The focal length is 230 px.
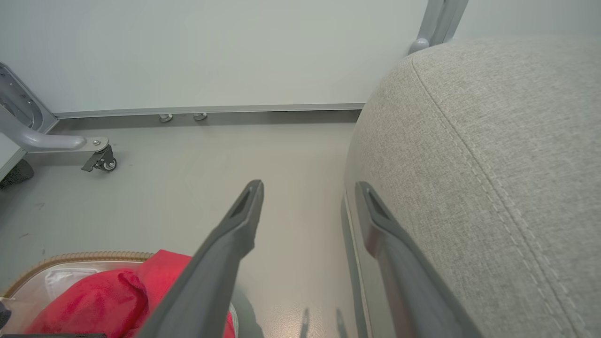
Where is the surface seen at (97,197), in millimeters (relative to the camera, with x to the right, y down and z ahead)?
(-472, 68, 520)

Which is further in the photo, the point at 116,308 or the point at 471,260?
the point at 116,308

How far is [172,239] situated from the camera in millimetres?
454

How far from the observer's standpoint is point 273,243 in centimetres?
44.5

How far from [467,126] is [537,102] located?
47 mm

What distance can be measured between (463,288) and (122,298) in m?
0.357

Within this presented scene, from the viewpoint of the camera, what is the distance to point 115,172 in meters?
0.566

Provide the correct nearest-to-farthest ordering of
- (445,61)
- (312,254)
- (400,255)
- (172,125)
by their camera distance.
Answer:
(400,255) → (445,61) → (312,254) → (172,125)

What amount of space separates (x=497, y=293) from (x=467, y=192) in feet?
0.187

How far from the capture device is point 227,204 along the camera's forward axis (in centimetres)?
50.1

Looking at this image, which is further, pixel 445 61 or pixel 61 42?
pixel 61 42

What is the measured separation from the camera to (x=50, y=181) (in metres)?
0.552

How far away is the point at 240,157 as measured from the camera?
23.02 inches

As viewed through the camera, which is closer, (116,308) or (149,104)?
(116,308)

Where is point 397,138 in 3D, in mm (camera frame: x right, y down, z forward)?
(88, -27, 207)

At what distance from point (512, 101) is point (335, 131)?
1.593 feet

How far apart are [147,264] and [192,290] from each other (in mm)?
248

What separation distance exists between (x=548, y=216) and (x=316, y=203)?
40.0 cm

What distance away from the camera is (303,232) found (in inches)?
17.98

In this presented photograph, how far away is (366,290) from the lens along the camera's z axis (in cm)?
26.1

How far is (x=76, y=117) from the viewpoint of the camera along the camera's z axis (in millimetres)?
610

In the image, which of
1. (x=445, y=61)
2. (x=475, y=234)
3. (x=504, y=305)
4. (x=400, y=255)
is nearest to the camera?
(x=400, y=255)

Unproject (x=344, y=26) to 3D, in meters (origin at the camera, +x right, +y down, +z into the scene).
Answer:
(0.089, -0.282, 0.450)
